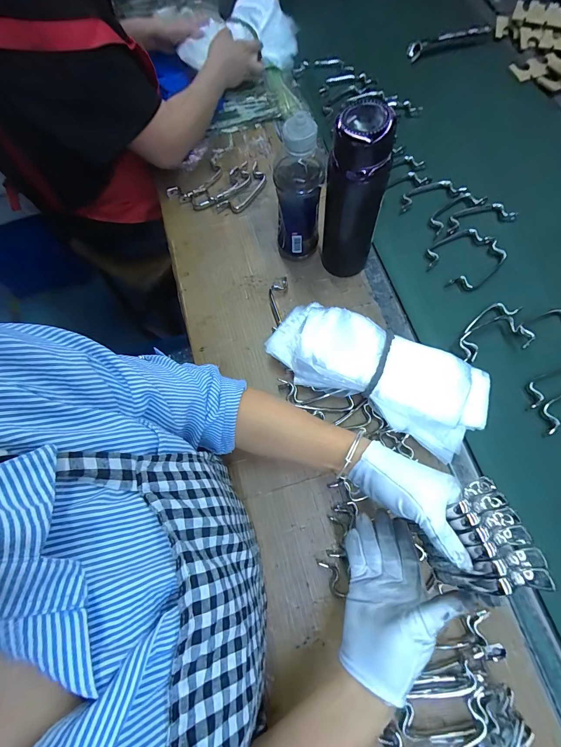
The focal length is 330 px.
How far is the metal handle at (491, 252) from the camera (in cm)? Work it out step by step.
Edges: (447, 287), (496, 239)
Real size ≈ 11.4 cm
Apparent size = √((496 − 447)² + (287 − 239)²) = 69 px
Distance from the camera = focal length × real size ÷ apparent size = 330 × 11.4 ÷ 69 = 54.5 cm
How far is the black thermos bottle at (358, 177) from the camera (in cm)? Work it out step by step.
Edges: (367, 99), (347, 277)
Real size ≈ 25.1 cm
Apparent size = √((367 − 347)² + (277 − 99)²) = 179 px
Distance from the camera = focal length × real size ÷ apparent size = 330 × 25.1 ÷ 179 = 46.3 cm
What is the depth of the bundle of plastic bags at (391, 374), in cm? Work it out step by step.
Edges: (285, 321), (484, 428)
Real size ≈ 32.4 cm
Apparent size = √((484 − 285)² + (428 − 321)²) = 226 px
Distance from the camera = focal length × real size ÷ apparent size = 330 × 32.4 ÷ 226 = 47.3 cm
